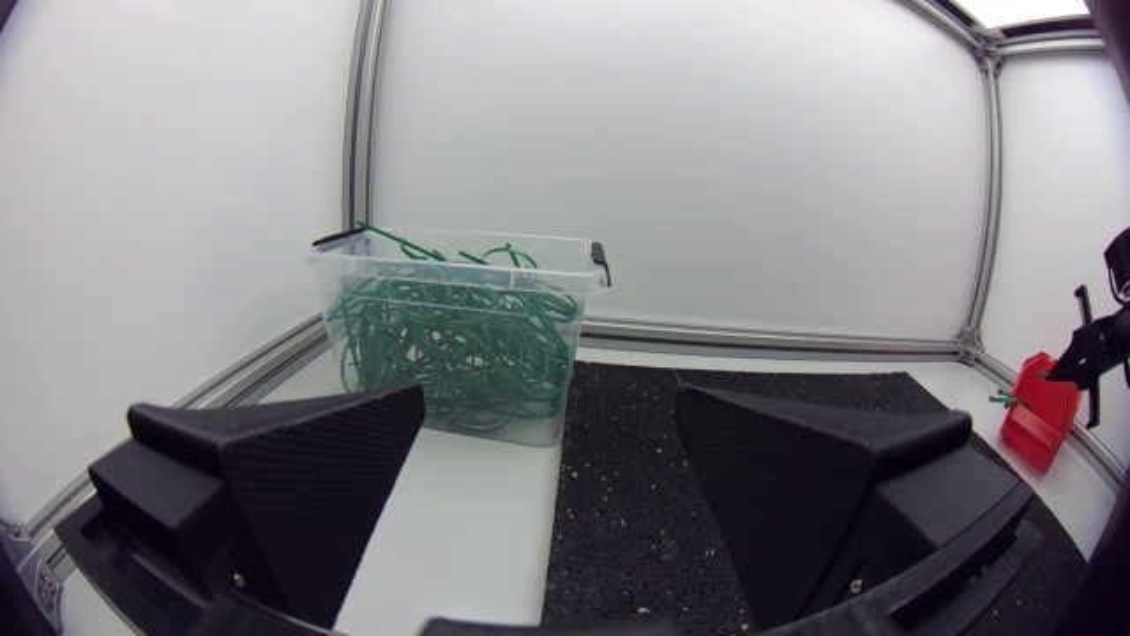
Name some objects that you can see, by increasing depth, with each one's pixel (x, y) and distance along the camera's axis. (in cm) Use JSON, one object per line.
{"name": "black speckled mat", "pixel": [634, 532], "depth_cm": 24.7}
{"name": "clear plastic bin", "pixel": [488, 324], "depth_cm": 32.5}
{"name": "green cable", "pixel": [482, 359], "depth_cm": 33.8}

